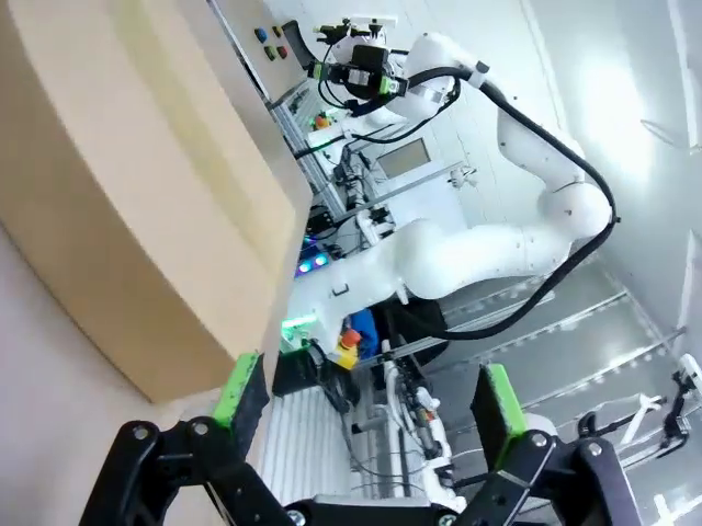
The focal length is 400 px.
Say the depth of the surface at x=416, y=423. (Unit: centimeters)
~112.8 centimeters
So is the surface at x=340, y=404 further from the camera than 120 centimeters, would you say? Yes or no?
no
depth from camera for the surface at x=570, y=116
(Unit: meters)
~2.788 meters
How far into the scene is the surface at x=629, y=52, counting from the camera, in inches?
~64.7 inches
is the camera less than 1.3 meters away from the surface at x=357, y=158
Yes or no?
no
